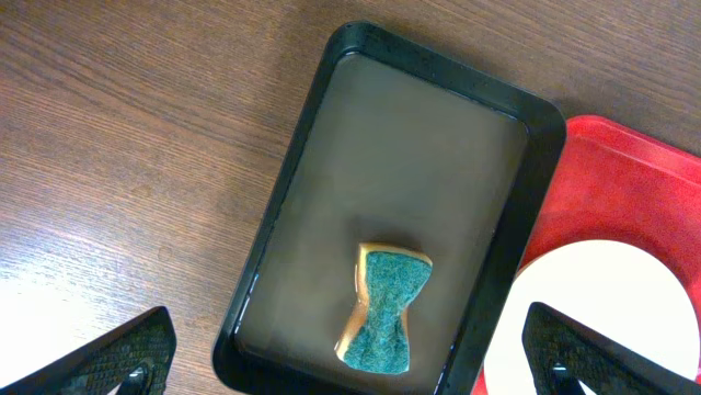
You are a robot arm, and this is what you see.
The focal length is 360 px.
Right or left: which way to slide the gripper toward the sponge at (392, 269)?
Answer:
right
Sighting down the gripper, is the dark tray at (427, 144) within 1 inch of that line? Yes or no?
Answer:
no
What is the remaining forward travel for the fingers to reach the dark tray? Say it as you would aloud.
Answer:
eight inches
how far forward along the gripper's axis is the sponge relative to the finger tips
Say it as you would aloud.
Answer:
six inches
